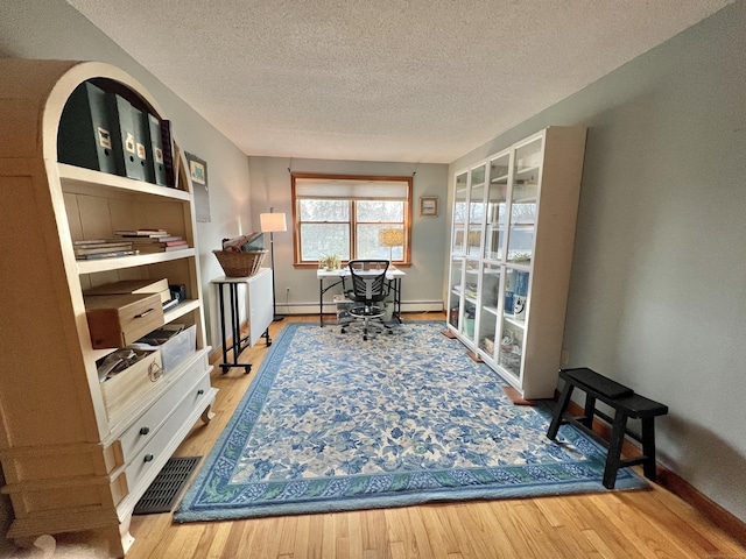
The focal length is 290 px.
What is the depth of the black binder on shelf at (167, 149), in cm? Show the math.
Edges: (165, 119), (171, 187)
Actual span ≈ 36.6 cm
Span in pixels = √((171 - 165)² + (187 - 119)²) = 68 px
Depth = focal length · actual span / span in pixels = 290 · 36.6 / 68 = 156.1 cm
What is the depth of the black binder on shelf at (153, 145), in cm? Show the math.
Edges: (150, 114), (157, 184)
Actual span ≈ 35.5 cm
Span in pixels = √((157 - 150)² + (184 - 114)²) = 70 px
Depth = focal length · actual span / span in pixels = 290 · 35.5 / 70 = 147.1 cm
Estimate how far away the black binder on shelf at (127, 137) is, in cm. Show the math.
Edges: (123, 97), (134, 179)
Actual span ≈ 35.9 cm
Span in pixels = √((134 - 123)² + (179 - 97)²) = 83 px
Depth = focal length · actual span / span in pixels = 290 · 35.9 / 83 = 125.4 cm
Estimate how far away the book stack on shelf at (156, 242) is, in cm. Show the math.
Edges: (117, 238), (185, 239)
Actual span ≈ 33.4 cm
Span in pixels = √((185 - 117)² + (239 - 238)²) = 68 px
Depth = focal length · actual span / span in pixels = 290 · 33.4 / 68 = 142.4 cm
